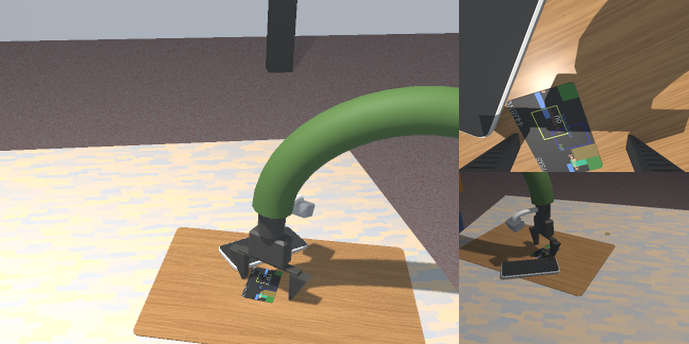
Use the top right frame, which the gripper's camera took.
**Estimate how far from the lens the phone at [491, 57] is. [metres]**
0.094 m

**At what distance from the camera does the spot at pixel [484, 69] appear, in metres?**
0.097 m

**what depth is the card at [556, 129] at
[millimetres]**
122 mm

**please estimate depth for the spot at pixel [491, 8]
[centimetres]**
8.4 cm

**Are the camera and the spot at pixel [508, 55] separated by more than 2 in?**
Yes

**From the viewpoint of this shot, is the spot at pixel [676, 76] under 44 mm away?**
No

